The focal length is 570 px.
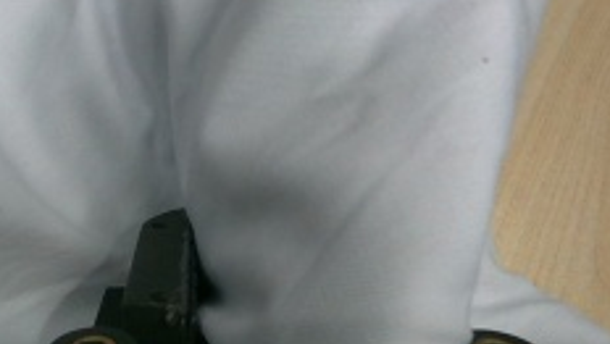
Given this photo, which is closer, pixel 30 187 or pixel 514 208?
pixel 30 187

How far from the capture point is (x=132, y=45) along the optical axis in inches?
4.52

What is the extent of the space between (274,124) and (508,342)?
43 mm

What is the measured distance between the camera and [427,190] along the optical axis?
0.241 ft

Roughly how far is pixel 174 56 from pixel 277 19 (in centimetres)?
2.5

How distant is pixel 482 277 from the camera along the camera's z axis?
0.422 feet

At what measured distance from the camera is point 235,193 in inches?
3.28

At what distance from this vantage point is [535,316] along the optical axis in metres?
0.124

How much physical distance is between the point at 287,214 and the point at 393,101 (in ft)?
0.066

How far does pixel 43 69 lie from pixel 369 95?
7.2 cm

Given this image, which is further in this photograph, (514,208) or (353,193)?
(514,208)

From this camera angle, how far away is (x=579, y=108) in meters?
0.183

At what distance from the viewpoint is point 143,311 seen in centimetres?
7.2

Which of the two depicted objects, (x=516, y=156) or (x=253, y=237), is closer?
(x=253, y=237)

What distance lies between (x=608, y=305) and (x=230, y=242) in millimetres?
116

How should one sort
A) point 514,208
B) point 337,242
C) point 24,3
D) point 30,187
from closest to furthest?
1. point 337,242
2. point 30,187
3. point 24,3
4. point 514,208

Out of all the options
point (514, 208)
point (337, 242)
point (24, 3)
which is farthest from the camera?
point (514, 208)

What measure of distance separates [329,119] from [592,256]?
112 mm

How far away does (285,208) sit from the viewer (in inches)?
3.09

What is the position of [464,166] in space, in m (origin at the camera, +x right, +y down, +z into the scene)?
(0.019, 0.000, 0.075)

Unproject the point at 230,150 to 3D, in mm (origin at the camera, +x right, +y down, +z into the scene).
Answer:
(-11, -3, 83)

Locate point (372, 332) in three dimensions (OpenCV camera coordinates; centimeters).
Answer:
(0.8, 1.9, 6.7)

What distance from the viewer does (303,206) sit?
0.253 ft
